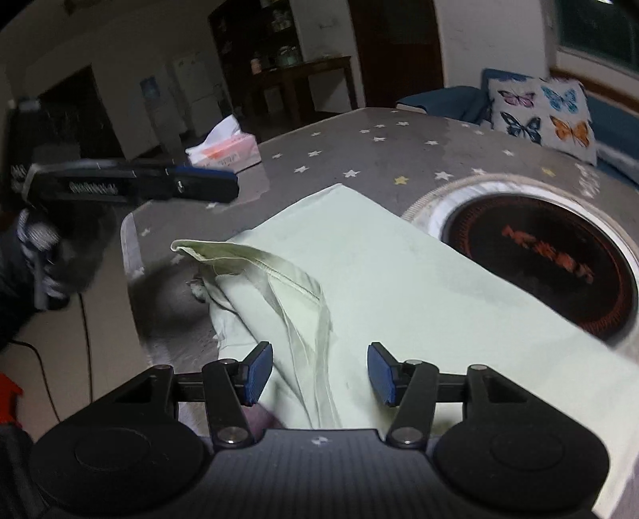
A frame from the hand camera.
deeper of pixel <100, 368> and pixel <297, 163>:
pixel <100, 368>
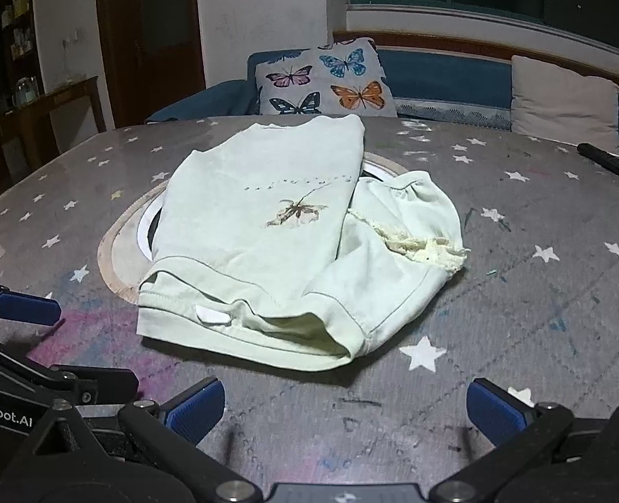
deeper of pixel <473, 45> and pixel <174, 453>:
pixel <473, 45>
